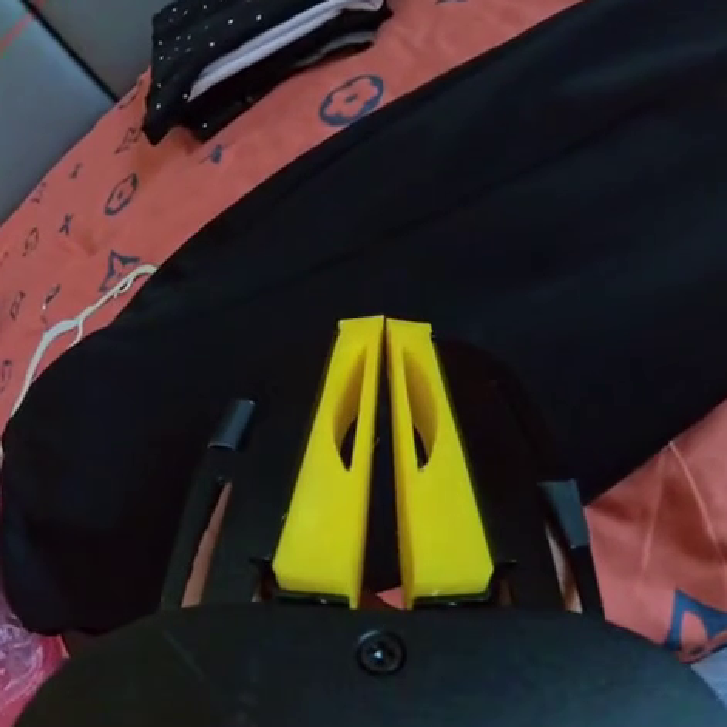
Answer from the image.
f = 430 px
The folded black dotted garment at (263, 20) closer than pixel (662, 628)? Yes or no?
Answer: no
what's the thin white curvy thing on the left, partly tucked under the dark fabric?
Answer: a clothes hanger
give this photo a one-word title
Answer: laundry
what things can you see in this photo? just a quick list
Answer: black garment, folded clothes, hanger, patterned sheet, gripper
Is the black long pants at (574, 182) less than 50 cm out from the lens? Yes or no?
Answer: yes
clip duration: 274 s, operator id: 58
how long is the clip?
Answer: 274 s
